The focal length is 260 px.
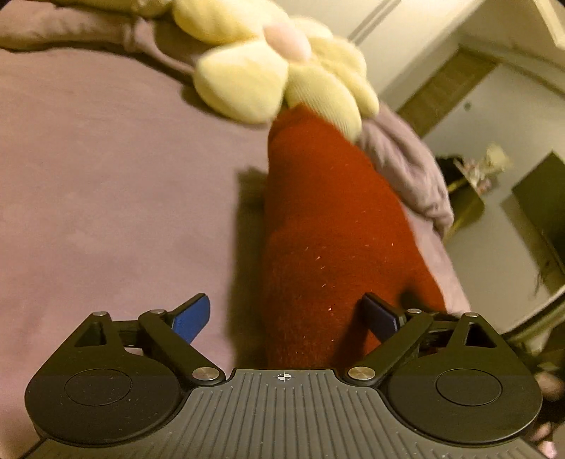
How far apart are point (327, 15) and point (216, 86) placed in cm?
171.5

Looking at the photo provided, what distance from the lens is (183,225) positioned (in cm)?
22.3

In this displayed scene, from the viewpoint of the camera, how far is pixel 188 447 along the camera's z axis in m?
0.04

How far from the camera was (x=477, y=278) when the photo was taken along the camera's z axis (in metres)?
1.62

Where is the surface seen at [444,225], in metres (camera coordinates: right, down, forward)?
(0.493, -0.027, 0.696)

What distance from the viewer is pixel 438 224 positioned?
691 mm

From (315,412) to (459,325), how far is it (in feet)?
0.21

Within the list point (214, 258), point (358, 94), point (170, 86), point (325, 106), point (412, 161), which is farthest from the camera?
point (412, 161)

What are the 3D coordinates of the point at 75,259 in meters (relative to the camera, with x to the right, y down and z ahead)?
(-0.149, 0.018, 0.146)

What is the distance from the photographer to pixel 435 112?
2.67 meters

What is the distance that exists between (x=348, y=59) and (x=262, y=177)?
0.47m

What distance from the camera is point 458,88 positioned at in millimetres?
2391

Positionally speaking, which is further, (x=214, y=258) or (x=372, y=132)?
(x=372, y=132)

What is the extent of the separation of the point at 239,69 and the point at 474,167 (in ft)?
6.57

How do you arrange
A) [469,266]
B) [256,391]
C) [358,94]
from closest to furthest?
[256,391] < [358,94] < [469,266]

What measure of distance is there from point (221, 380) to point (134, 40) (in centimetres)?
51.1

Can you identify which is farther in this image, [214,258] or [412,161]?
[412,161]

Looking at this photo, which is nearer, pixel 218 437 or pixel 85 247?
pixel 218 437

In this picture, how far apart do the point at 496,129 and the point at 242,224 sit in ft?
9.31

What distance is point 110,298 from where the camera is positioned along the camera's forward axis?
0.15 meters

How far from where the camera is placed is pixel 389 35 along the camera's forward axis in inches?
56.19

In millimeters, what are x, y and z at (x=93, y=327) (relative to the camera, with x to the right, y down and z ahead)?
(-70, 35, 74)

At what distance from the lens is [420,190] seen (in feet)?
1.97
